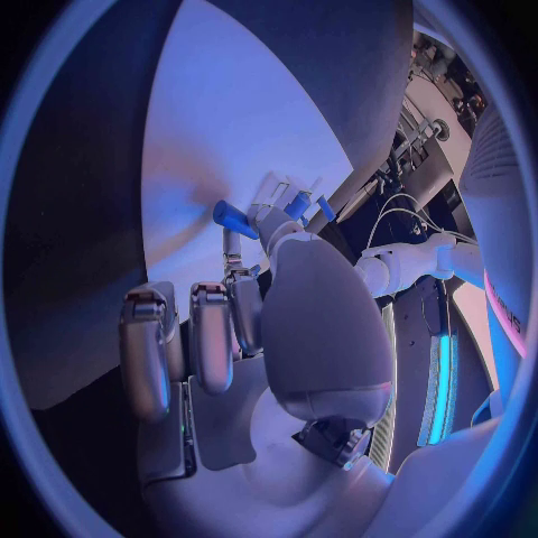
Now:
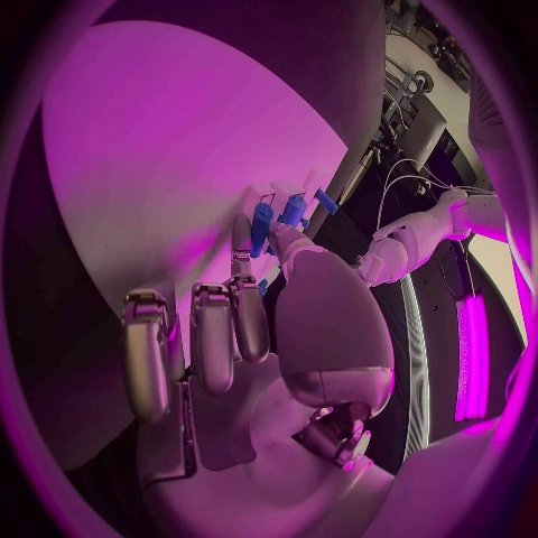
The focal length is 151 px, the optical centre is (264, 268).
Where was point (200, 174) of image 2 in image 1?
[242, 148]
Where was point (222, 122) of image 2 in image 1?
[267, 118]
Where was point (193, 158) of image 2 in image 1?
[242, 134]
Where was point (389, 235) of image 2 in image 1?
[376, 256]
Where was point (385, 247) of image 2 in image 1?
[370, 264]
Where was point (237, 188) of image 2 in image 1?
[262, 170]
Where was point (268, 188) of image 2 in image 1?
[284, 178]
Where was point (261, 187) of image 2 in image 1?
[279, 176]
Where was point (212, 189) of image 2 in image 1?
[246, 163]
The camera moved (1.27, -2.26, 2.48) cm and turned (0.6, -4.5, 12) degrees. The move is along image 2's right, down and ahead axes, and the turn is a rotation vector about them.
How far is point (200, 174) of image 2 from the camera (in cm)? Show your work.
In image 1: (242, 148)
Lens distortion: too large to triangulate
Estimated depth ≈ 7.1 cm
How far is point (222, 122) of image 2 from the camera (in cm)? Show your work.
In image 1: (267, 118)
Lens distortion: too large to triangulate
Estimated depth ≈ 6.1 cm
